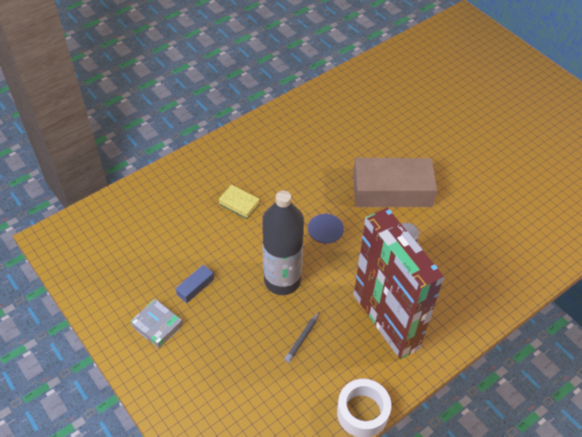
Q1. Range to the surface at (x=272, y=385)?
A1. Looks like 1.6 m.

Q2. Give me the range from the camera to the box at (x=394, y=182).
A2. The box at (x=394, y=182) sits about 1.8 m away.

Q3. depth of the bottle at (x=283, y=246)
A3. About 1.5 m from the camera.

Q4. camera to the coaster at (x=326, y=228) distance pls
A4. 1.8 m from the camera.

